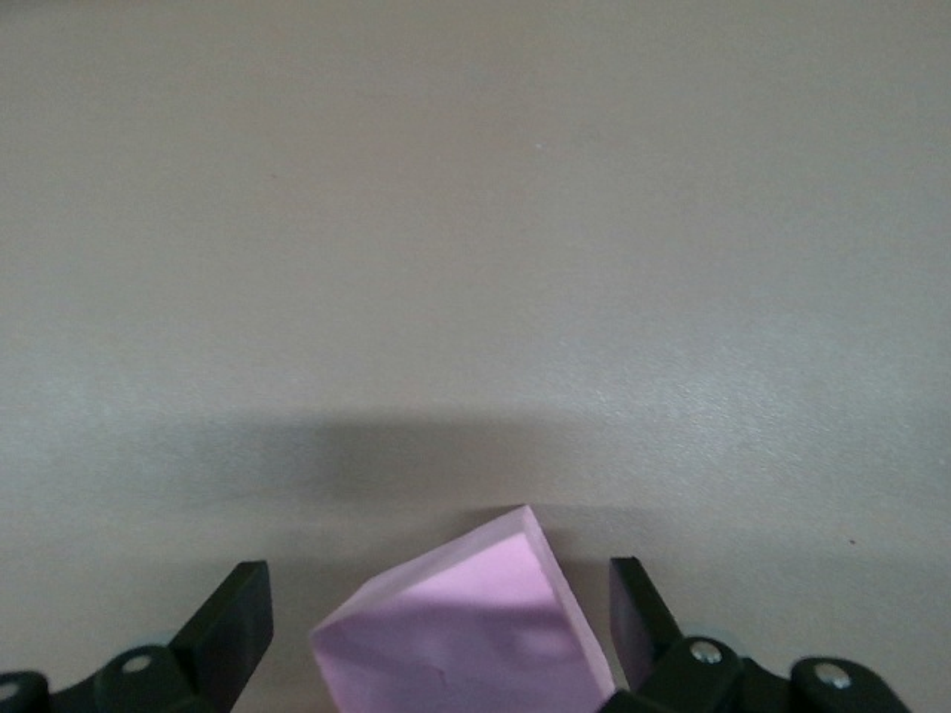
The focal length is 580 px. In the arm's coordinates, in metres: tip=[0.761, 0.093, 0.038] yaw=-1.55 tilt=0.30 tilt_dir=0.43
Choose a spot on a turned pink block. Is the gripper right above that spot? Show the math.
Turned pink block: pixel (462, 640)
Where the gripper would land: (441, 568)
Offset right in the image ≈ 0.009 m
Offset up in the image ≈ -0.014 m
Image right, in the arm's axes = (cos(yaw), sin(yaw)) = (cos(-1.55), sin(-1.55)) = (0.021, -1.000)
Image up, in the arm's axes = (-sin(yaw), cos(yaw)) = (1.000, 0.021)
Move = offset right × image right + offset up × image up = 0.009 × (0.021, -1.000) + (-0.014) × (1.000, 0.021) = (-0.014, -0.009) m
New position = tip + move = (0.761, 0.093) + (-0.014, -0.009) = (0.747, 0.084) m
Length of the move = √((-0.014)² + (-0.009)²) = 0.017 m
Lined up (within 0.02 m)? 0.017 < 0.02, so yes
